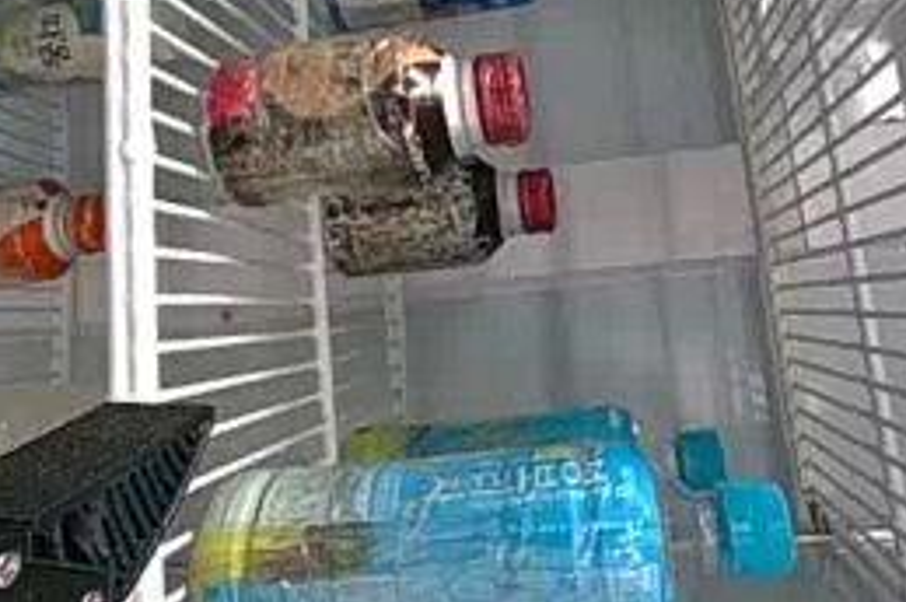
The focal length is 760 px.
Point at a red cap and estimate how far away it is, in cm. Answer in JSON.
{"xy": [505, 103], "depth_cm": 30.7}
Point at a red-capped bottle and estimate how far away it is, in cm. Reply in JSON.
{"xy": [428, 229], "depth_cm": 41.4}
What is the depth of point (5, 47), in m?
0.487
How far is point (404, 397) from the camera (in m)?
0.568
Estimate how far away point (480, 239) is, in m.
0.417
